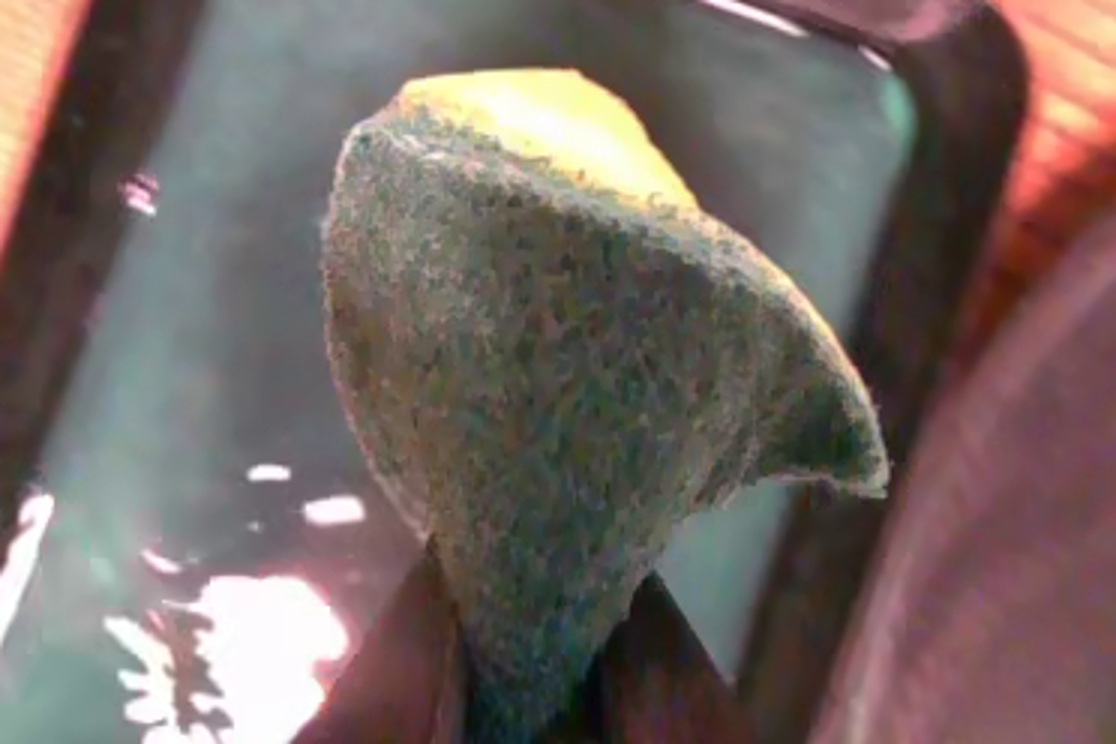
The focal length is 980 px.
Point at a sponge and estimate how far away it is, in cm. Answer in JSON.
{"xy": [592, 367], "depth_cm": 7.3}
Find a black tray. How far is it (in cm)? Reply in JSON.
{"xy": [832, 109], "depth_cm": 23.5}
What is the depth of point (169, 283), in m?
0.228
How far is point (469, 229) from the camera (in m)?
0.076
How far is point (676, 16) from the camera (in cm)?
23.3
